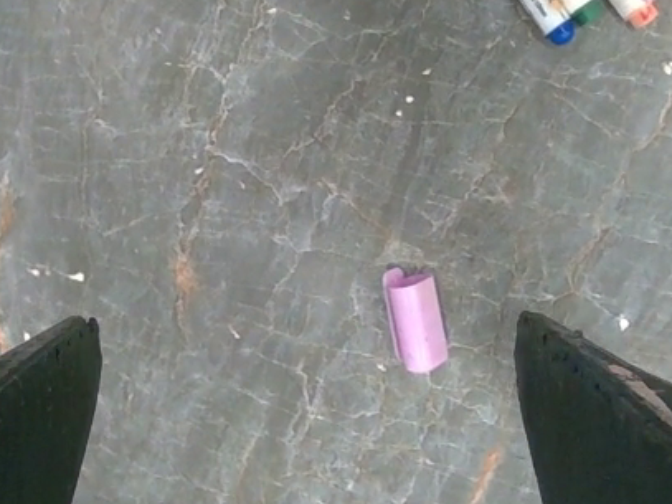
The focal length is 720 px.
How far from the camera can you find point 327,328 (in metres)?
0.333

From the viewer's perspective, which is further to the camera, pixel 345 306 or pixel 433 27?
pixel 345 306

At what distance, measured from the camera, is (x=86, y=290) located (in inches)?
13.95

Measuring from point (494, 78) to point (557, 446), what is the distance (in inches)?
8.18

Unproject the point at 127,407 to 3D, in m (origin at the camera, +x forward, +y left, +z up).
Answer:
(0.361, 0.106, -0.079)

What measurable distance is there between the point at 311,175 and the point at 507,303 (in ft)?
0.339

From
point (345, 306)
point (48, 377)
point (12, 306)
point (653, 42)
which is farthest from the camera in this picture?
point (12, 306)

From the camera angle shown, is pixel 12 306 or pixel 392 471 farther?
pixel 12 306

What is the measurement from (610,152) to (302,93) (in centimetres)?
13.3

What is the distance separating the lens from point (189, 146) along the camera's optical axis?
33.1 centimetres

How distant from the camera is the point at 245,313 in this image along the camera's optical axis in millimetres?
340

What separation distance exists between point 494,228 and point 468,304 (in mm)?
36

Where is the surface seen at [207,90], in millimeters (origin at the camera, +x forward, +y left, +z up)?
(324, 59, 74)

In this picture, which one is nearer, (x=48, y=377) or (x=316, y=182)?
(x=48, y=377)

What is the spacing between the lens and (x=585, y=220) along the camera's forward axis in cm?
30.3

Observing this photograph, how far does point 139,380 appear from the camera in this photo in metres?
0.357

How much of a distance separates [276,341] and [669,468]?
264 millimetres

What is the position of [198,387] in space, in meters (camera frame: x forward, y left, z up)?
(0.352, 0.068, -0.067)

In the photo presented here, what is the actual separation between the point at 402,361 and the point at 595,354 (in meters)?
0.215

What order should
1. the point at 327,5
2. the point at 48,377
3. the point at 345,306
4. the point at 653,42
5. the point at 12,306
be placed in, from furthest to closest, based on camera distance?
1. the point at 12,306
2. the point at 345,306
3. the point at 327,5
4. the point at 653,42
5. the point at 48,377

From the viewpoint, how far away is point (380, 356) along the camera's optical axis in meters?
0.331

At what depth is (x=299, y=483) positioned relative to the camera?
350 millimetres

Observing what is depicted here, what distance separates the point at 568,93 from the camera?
11.63 inches
